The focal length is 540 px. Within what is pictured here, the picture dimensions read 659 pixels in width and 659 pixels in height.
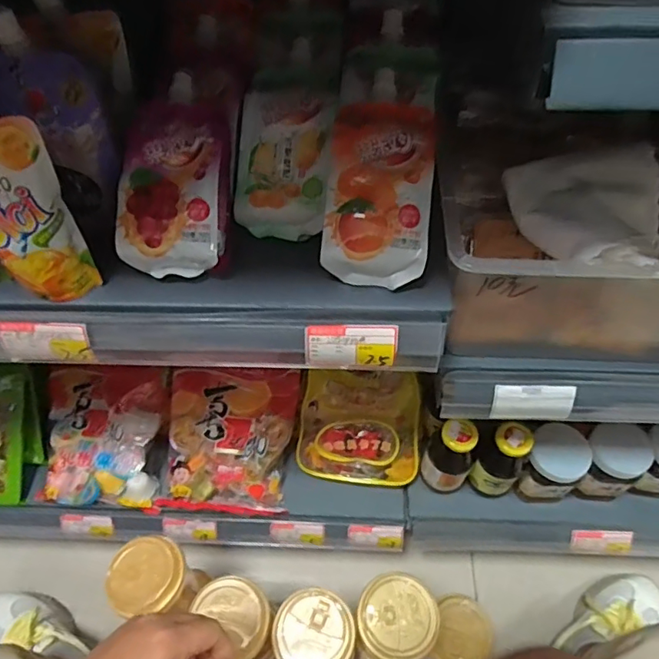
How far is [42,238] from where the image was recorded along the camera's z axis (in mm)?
386

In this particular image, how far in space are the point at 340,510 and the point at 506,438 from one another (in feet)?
0.90

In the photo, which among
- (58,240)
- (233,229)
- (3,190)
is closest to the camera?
(3,190)

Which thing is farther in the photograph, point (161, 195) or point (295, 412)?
point (295, 412)

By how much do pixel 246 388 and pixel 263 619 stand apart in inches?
11.24

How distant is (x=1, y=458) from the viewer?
28.75 inches

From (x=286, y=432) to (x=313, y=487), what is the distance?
0.330ft

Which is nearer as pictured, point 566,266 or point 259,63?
point 566,266

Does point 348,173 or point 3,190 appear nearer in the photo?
point 3,190

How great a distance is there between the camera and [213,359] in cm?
45.5

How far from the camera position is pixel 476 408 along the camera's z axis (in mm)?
520

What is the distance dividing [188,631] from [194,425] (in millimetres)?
358

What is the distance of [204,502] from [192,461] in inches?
2.43

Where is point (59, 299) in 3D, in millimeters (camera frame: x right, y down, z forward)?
(-216, -24, 430)

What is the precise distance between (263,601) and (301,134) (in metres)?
0.46

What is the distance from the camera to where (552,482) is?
0.67 m

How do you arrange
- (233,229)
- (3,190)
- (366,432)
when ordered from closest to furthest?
(3,190) < (233,229) < (366,432)

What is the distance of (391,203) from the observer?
407 mm

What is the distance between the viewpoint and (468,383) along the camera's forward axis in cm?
51.1

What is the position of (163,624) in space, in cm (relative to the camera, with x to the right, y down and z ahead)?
(-11.5, 20.4, 37.3)

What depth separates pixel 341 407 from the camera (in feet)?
2.32

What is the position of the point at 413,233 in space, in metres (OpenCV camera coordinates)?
(0.063, -0.073, 0.405)

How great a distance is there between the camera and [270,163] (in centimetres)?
45.0
